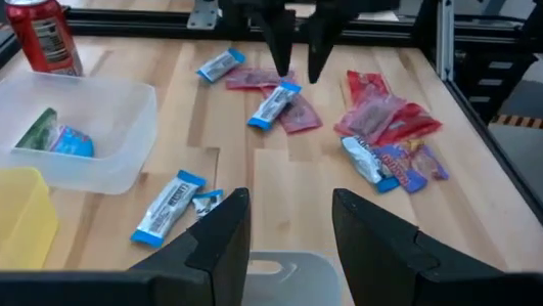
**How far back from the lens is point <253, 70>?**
54.5 centimetres

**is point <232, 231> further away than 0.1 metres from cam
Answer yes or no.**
No

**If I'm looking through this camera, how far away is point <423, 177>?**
40.1 centimetres

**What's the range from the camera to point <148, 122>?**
38.6 centimetres

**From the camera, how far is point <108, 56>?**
55.0 centimetres

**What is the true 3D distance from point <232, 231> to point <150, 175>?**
33.3 centimetres

